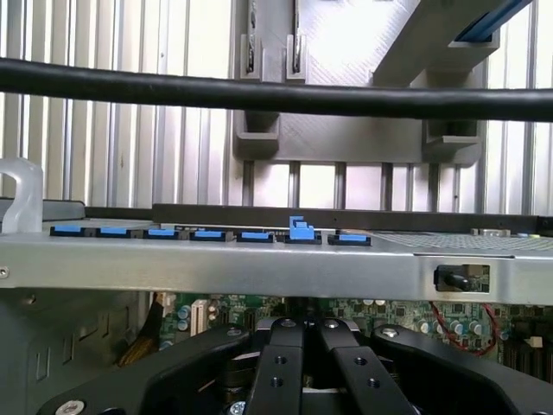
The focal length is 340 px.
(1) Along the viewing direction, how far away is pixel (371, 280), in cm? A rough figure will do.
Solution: That's 12 cm.
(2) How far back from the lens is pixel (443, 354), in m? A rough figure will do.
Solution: 0.09 m or so.
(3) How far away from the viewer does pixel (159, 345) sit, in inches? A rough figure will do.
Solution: 11 in from the camera.
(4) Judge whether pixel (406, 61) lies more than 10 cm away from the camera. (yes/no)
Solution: Yes
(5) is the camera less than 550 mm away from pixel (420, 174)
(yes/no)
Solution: Yes
